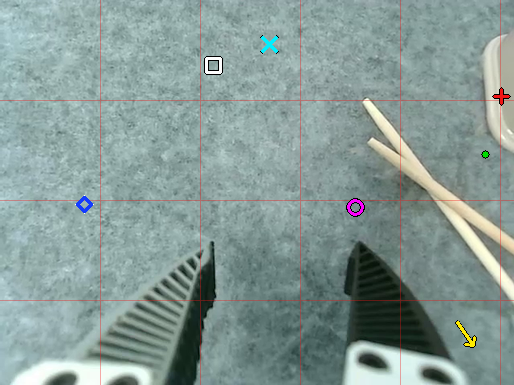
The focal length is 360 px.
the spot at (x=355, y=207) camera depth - 15.6 cm.
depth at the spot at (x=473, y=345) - 14.7 cm.
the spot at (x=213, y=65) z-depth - 16.8 cm.
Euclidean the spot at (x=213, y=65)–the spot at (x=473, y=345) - 16.3 cm.
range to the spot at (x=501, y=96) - 16.1 cm.
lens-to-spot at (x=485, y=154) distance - 16.2 cm.
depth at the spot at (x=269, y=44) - 17.1 cm.
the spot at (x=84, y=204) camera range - 15.6 cm.
